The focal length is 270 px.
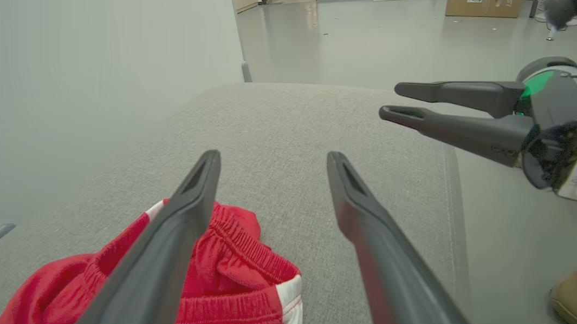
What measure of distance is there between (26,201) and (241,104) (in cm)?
52.4

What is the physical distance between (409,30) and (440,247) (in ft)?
7.03

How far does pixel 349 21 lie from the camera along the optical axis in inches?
94.93

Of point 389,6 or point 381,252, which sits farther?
point 389,6

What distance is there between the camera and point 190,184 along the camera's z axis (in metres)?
0.09

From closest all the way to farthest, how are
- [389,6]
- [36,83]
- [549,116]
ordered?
1. [549,116]
2. [36,83]
3. [389,6]

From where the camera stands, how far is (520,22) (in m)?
1.72

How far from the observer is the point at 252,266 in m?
0.17

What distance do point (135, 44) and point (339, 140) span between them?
2.129 feet

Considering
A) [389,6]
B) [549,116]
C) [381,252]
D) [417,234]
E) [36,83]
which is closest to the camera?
[381,252]

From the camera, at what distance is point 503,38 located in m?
1.58

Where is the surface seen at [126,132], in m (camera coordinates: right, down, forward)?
(-0.457, -0.082, 0.706)

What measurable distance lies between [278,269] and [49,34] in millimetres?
687

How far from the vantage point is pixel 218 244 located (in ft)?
0.57

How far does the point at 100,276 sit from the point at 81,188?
25.3 cm

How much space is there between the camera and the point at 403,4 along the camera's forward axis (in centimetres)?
268.1

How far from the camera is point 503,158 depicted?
0.15 m

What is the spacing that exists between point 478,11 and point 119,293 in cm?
258.5

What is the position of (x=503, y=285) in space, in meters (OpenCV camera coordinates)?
(0.408, 0.236, 0.533)

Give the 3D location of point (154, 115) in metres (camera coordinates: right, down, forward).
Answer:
(-0.414, -0.144, 0.778)

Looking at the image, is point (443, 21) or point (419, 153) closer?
point (419, 153)

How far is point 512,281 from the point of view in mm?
536

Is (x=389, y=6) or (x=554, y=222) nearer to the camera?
(x=554, y=222)
